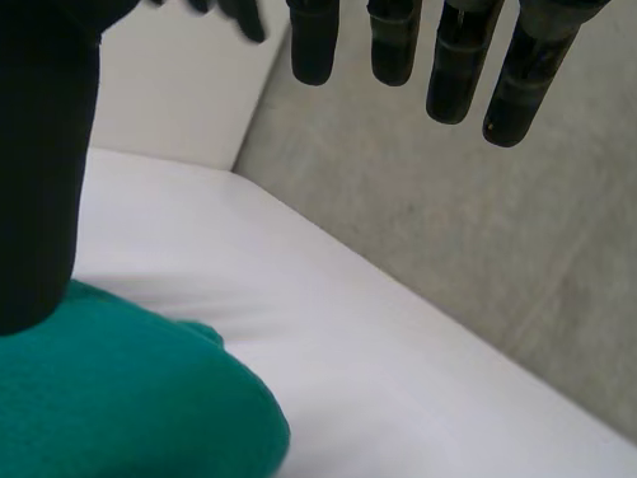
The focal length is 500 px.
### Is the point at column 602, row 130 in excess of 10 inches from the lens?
Yes.

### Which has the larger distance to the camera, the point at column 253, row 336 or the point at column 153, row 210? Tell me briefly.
The point at column 153, row 210.

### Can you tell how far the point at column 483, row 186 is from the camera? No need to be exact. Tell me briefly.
The depth is 26 inches.

